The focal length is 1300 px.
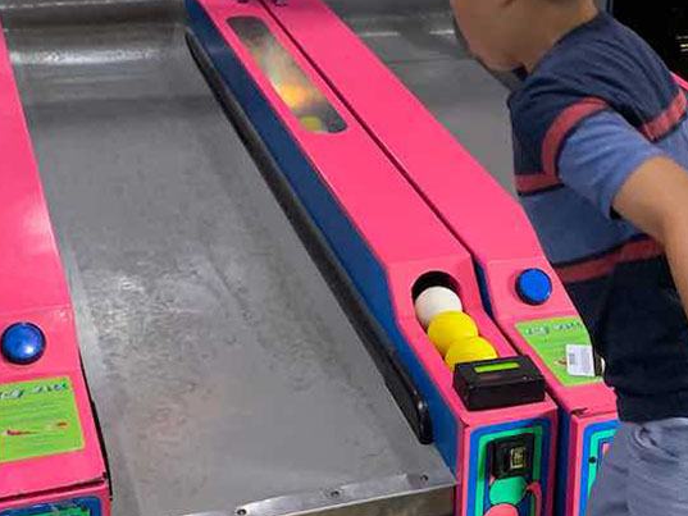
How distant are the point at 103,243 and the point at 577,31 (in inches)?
63.5

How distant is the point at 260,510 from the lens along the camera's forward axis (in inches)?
76.8

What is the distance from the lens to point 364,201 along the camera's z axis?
2462 mm

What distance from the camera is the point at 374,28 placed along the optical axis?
384 centimetres

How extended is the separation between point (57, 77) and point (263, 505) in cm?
179

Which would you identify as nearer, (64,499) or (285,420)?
(64,499)

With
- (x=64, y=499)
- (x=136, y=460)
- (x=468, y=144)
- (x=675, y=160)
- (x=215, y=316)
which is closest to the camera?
(x=675, y=160)

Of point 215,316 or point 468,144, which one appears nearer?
point 215,316

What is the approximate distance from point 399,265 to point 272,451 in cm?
38

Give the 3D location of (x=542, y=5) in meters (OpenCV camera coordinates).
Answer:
(0.20, -0.25, 1.28)

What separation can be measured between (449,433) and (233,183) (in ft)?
3.69

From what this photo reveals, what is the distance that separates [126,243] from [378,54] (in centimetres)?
125

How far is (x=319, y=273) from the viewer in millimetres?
2623

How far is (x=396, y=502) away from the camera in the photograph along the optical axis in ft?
6.47

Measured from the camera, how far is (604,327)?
1373 mm

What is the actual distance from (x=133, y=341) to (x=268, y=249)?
1.40 ft

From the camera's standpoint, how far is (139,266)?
8.63 ft

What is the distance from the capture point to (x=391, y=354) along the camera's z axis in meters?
2.24

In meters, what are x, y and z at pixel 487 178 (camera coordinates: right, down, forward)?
(0.29, -0.16, 2.61)

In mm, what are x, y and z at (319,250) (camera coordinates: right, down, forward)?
(-48, -16, 2637)

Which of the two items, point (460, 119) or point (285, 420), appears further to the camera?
point (460, 119)

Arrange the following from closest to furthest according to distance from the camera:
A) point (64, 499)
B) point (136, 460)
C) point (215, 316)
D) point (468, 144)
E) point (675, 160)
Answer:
point (675, 160), point (64, 499), point (136, 460), point (215, 316), point (468, 144)

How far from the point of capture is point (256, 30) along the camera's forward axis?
3347 mm
